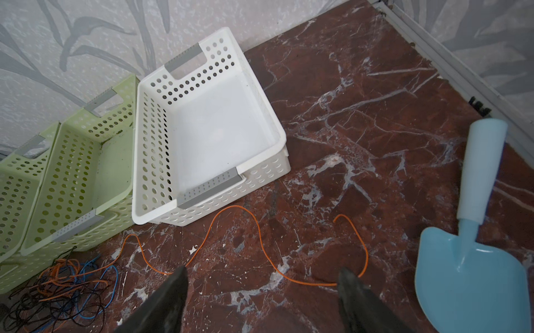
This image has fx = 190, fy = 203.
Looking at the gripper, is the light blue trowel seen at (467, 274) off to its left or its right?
right
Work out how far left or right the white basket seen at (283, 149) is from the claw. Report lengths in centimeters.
From here, 2.4 cm right.
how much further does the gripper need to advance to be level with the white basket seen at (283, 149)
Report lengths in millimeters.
Estimated 145 mm.
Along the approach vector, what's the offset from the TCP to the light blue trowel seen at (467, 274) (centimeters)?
5.0 cm more.
